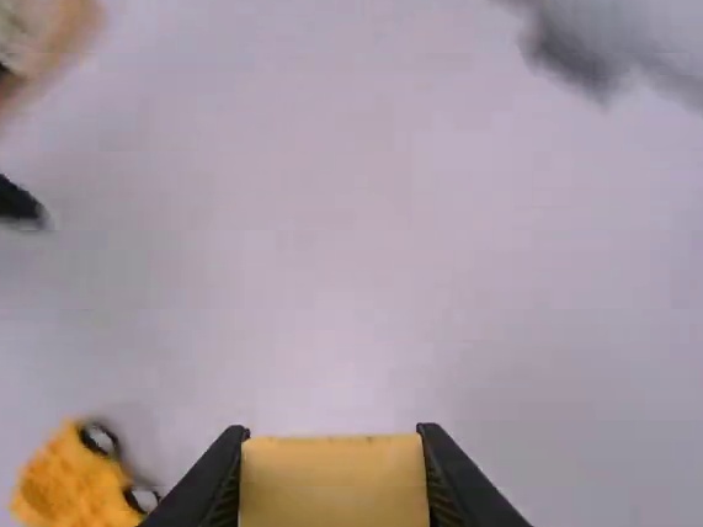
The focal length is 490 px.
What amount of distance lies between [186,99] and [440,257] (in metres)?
0.22

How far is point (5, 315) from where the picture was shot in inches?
13.30

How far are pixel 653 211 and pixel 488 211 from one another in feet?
0.29

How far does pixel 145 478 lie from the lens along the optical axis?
0.28 metres

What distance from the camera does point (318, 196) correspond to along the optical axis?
1.032 ft

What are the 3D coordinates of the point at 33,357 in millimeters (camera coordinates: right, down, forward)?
(-220, 65, 324)

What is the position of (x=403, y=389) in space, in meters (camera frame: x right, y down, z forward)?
(0.029, 0.071, 0.270)

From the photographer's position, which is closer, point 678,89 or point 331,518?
point 331,518

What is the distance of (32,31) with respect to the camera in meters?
0.41

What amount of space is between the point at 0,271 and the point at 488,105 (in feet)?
1.20

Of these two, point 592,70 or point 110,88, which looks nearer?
point 592,70

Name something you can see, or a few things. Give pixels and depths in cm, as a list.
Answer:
- yellow block (335, 505): 7.9 cm

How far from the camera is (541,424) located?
9.89 inches

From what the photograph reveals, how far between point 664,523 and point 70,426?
1.054 ft

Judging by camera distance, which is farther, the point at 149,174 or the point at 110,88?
the point at 110,88

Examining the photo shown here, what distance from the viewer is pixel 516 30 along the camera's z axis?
1.055ft

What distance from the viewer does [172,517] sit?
0.194 ft

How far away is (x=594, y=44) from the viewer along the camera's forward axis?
31.1 cm
